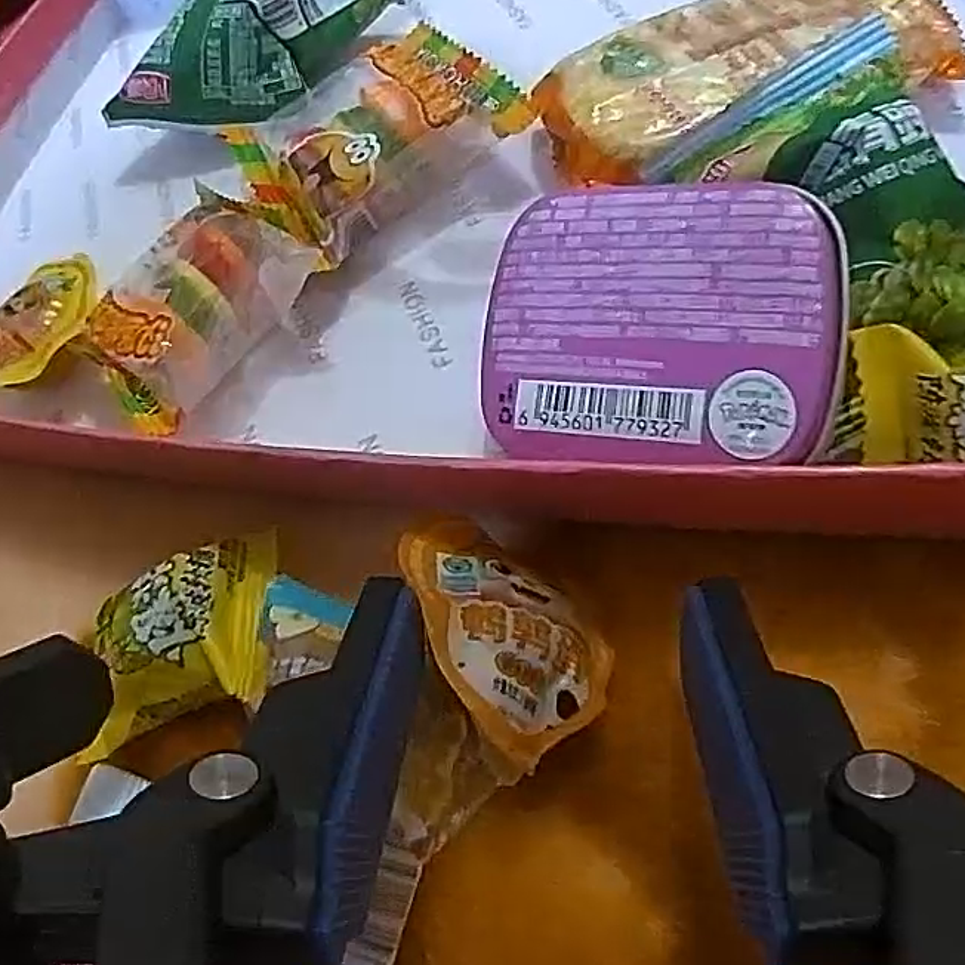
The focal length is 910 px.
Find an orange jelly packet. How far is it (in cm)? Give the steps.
Position in the image: (508, 650)
Endpoints: (419, 527), (574, 732)
Apparent size = sqrt((574 - 419)^2 + (732 - 527)^2) = 257 px
Physical size: about 3.7 cm
Depth = focal length * physical size / apparent size = 910 * 3.7 / 257 = 13.1 cm
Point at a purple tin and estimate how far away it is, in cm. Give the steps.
Position in the image: (663, 310)
Endpoints: (666, 185), (666, 466)
Apparent size = 466 - 185 = 281 px
Physical size: about 4.4 cm
Depth = focal length * physical size / apparent size = 910 * 4.4 / 281 = 14.2 cm
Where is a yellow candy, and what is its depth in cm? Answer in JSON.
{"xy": [182, 620], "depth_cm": 13.5}
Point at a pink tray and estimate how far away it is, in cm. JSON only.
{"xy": [848, 495], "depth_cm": 12.2}
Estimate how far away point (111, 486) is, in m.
0.173
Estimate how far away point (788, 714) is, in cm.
8.6
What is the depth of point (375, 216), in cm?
18.3
